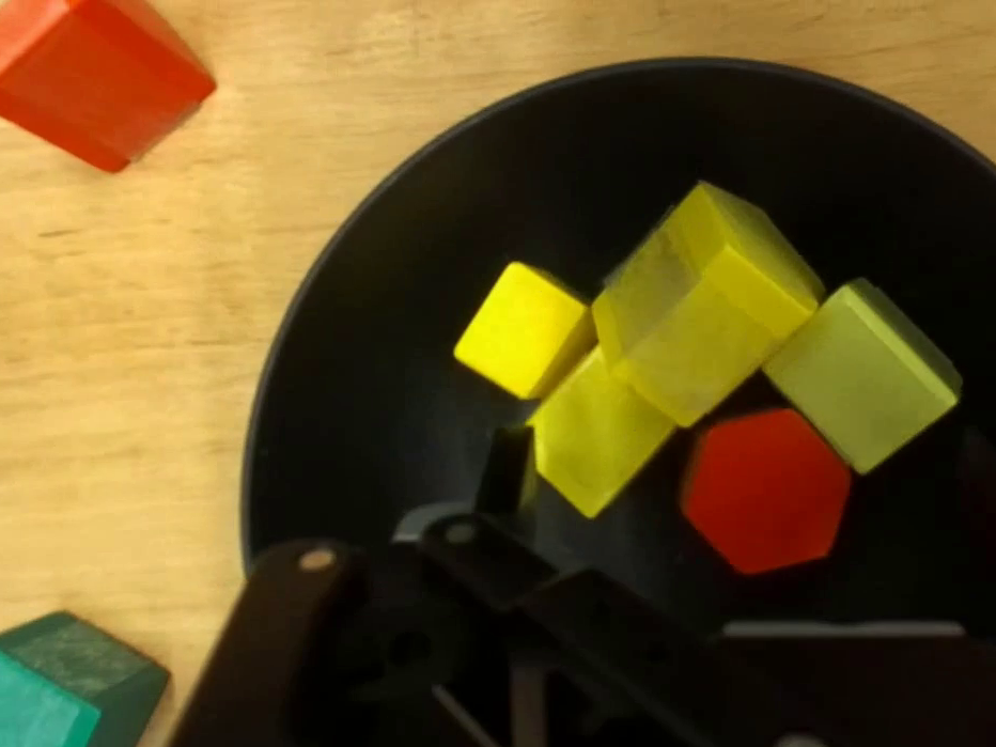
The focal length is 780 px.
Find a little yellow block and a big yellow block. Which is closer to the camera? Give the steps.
Little yellow block: at (527, 340), depth ≈ 18.6 cm
Big yellow block: at (859, 370), depth ≈ 16.5 cm
Compare the depths: 16.5 < 18.6
Closer: big yellow block
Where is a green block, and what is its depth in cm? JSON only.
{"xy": [61, 690], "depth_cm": 19.7}
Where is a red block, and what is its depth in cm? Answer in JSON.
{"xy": [84, 71], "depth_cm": 19.4}
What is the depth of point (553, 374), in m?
0.192
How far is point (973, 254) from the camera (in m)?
0.167
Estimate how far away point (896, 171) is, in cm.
16.5
